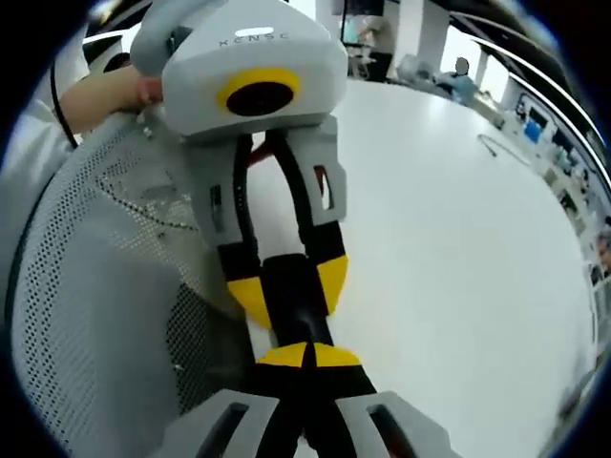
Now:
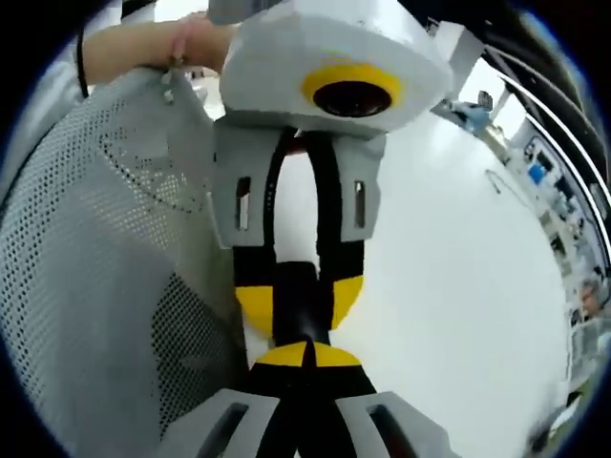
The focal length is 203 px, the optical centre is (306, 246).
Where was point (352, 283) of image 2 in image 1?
[336, 265]
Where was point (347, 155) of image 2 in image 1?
[301, 145]
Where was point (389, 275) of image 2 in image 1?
[386, 254]
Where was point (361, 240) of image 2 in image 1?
[334, 221]
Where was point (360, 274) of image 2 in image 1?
[342, 254]
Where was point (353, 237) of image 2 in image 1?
[325, 219]
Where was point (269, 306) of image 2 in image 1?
[261, 297]
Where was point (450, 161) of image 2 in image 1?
[441, 134]
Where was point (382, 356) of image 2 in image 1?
[388, 337]
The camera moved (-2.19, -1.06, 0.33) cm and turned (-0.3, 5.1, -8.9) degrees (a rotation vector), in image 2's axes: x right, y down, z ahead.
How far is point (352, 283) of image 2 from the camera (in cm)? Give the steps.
In image 1: (336, 265)
Lens distortion: small
Corrected for the turn = (336, 265) rotated by (0.3, -5.1, 8.9) degrees = (315, 267)
Shift in x = 315 - 352 = -37 px
Pixels from centre = 315 - 306 = 9 px
Depth = (focal length * move right - pixels from centre * move ahead) / shift = (203 * (-2.19) - 9 * 0.33) / (-37) = (-444.57 - 2.97) / (-37) = -447.54 / (-37) = 12.1 cm
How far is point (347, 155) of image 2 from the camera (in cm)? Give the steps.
In image 1: (301, 145)
Lens distortion: too large to triangulate
Depth ~ 9.1 cm
